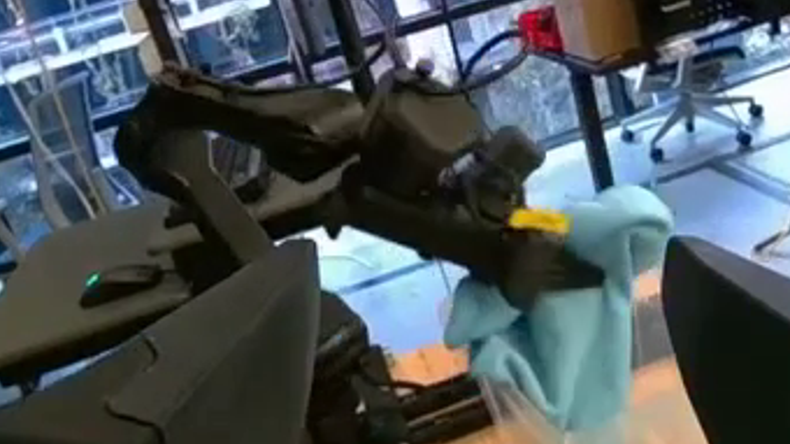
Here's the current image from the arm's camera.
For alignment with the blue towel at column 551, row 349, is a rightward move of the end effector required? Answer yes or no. yes
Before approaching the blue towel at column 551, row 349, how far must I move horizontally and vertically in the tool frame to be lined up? 7.2 centimeters right / 25.8 centimeters down
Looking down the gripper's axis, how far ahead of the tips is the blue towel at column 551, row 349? 33.3 centimeters
